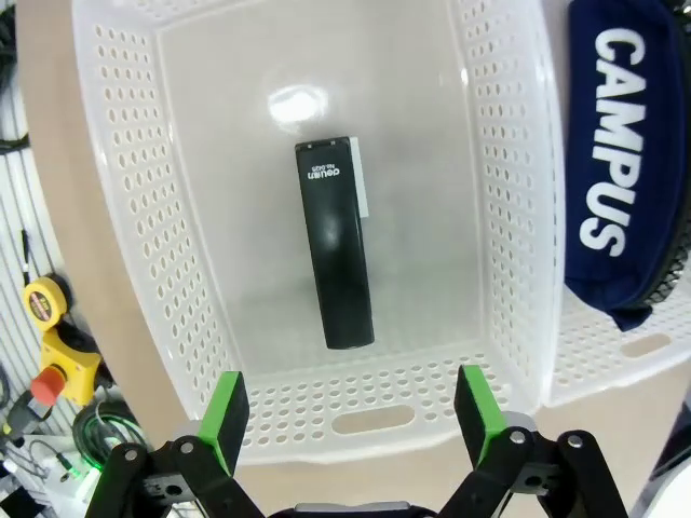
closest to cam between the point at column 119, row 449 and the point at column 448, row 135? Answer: the point at column 119, row 449
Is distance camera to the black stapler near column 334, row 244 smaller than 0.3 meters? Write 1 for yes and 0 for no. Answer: 1
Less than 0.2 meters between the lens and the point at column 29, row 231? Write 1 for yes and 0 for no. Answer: 0
